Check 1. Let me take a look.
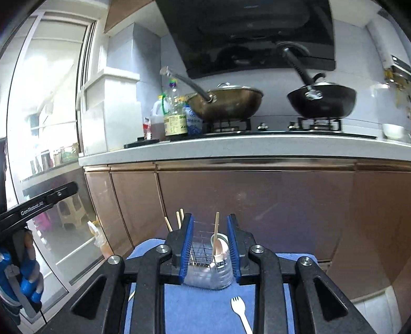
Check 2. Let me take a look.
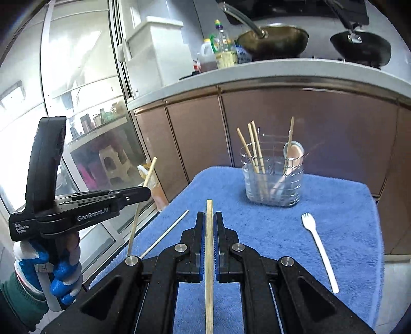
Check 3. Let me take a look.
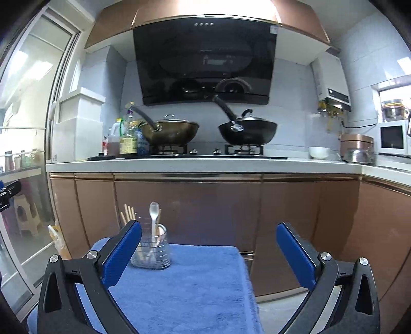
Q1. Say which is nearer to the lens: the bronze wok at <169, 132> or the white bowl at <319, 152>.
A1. The bronze wok.

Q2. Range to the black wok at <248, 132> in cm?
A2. 70.2cm.

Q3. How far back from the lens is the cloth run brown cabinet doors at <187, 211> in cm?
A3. 56.4cm.

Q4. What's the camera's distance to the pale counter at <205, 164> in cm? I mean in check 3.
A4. 52.9cm.

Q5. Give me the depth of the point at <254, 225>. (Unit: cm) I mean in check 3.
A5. 57.3cm.

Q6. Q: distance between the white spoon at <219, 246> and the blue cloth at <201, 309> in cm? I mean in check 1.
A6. 16.7cm.

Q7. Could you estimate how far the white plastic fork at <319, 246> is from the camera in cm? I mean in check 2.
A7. 22.7cm.

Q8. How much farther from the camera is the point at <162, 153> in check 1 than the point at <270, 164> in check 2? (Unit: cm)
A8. 11.2cm.

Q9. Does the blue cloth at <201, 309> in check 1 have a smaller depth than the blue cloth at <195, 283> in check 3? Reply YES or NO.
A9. YES.

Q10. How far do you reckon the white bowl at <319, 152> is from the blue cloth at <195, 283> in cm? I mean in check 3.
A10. 110.8cm.

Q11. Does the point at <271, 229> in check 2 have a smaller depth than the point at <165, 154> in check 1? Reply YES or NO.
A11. YES.

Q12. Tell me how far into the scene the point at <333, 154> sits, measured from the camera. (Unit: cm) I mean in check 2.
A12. 34.9cm.

